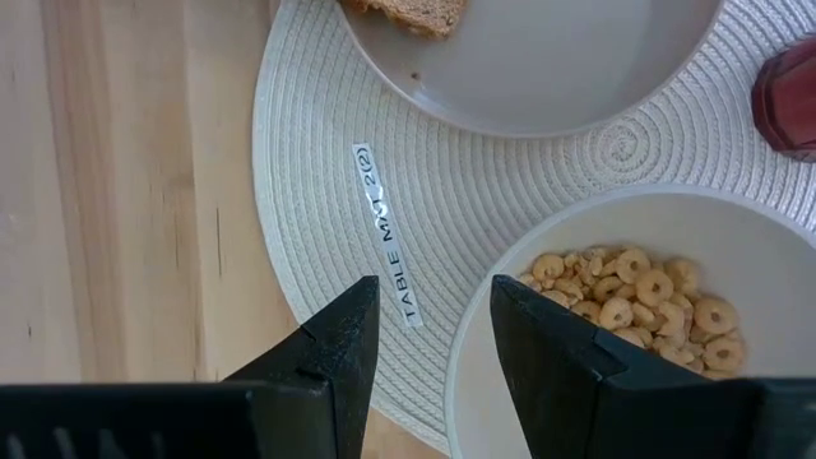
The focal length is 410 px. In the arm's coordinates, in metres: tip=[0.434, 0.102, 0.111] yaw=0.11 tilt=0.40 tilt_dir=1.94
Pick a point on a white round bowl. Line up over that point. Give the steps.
White round bowl: pixel (612, 218)
Where the gripper would land: (449, 272)
Error right in the picture ≈ 0.061 m
Error up in the picture ≈ 0.024 m
Picture right, in the arm's axes = (cos(yaw), sin(yaw)) = (cos(0.11), sin(0.11)) = (0.994, 0.110)
Picture up, in the arm's axes = (-sin(yaw), cos(yaw)) = (-0.110, 0.994)
Move = error right × picture right + error up × picture up = 0.061 × (0.994, 0.110) + 0.024 × (-0.110, 0.994) = (0.058, 0.031) m
Goal = tip + move = (0.434, 0.102) + (0.058, 0.031) = (0.492, 0.133) m
Distance to move = √(0.058² + 0.031²) = 0.066 m
Lined up before moving (within 0.02 m)? 0.066 ≥ 0.02, so no
